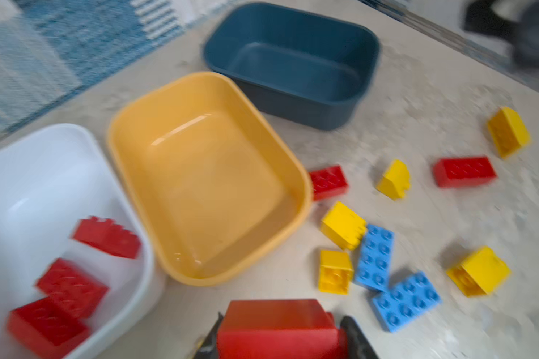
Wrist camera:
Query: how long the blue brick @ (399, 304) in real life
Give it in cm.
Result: 6.7 cm.
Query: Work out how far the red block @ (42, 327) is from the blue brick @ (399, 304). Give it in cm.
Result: 34.5 cm.
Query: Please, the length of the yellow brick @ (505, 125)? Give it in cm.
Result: 6.0 cm.
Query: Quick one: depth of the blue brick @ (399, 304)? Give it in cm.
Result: 24.4 cm.
